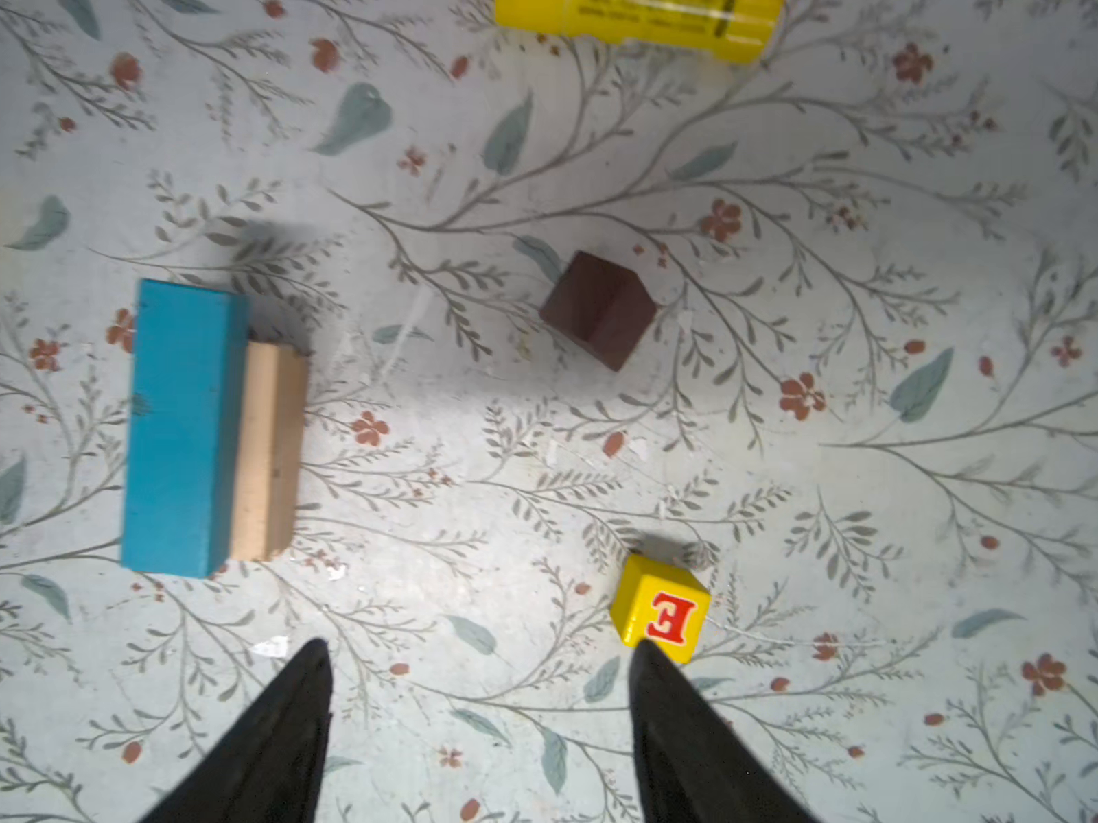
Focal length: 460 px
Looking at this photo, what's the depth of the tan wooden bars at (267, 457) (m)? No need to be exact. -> 0.17 meters
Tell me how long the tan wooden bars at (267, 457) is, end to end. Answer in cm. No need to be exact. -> 7 centimeters
